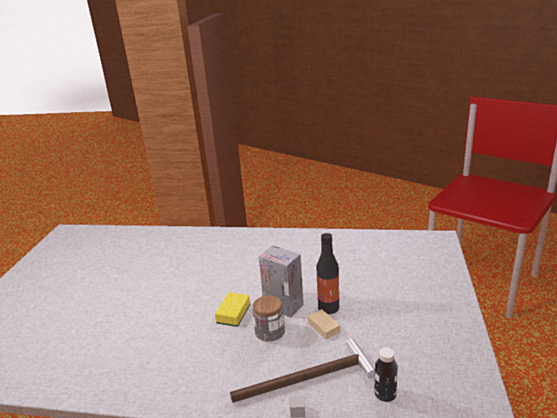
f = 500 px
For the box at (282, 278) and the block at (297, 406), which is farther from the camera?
The box.
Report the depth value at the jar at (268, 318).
1.25 metres.
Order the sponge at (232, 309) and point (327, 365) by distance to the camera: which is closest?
Point (327, 365).
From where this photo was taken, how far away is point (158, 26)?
2.60 metres.
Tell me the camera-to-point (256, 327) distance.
1.28 metres.
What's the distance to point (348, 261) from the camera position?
1.59 metres.
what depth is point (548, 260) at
2.63 metres.
